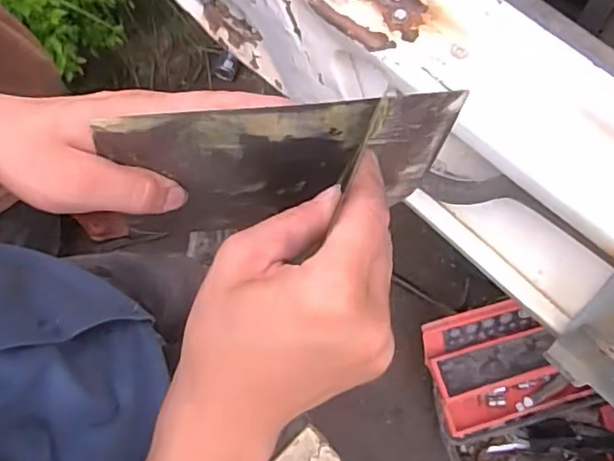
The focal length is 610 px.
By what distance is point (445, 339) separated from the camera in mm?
1359

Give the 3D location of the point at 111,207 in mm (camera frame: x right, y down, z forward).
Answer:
(-96, -11, 304)

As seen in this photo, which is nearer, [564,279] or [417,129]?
[417,129]

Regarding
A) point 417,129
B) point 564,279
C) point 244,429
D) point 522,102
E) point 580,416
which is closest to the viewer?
point 244,429

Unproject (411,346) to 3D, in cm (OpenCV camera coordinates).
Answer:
(26.9, 29.9, 157.6)

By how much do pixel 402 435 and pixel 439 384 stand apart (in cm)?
23.6

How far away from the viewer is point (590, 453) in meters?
1.391

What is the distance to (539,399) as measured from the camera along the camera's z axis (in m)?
1.356

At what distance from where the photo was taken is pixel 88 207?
0.299 m

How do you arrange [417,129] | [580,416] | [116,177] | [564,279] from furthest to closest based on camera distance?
1. [580,416]
2. [564,279]
3. [417,129]
4. [116,177]

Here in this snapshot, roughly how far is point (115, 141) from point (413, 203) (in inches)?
24.18

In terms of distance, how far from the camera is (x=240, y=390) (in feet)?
0.846

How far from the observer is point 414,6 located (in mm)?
671

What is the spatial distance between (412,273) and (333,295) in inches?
54.52

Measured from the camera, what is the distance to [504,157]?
630mm

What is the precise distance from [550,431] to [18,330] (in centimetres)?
132.2

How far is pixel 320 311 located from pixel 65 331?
226 mm

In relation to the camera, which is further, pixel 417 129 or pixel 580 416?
pixel 580 416

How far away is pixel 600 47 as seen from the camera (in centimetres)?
61.5

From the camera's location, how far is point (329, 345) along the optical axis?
0.244 m

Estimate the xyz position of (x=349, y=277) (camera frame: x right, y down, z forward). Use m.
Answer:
(0.017, 0.018, 0.240)

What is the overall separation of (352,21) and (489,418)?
1012 millimetres
